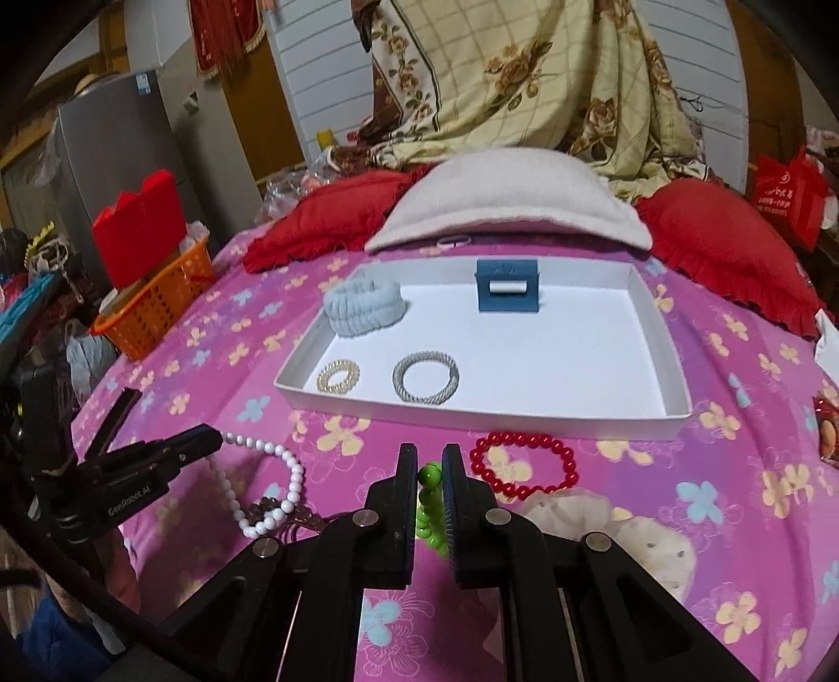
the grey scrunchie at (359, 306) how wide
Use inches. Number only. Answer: 3.2
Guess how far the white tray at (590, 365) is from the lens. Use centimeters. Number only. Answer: 25.4
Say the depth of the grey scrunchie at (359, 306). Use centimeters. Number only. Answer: 32.9
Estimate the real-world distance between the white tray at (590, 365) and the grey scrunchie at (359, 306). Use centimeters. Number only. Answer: 23.2
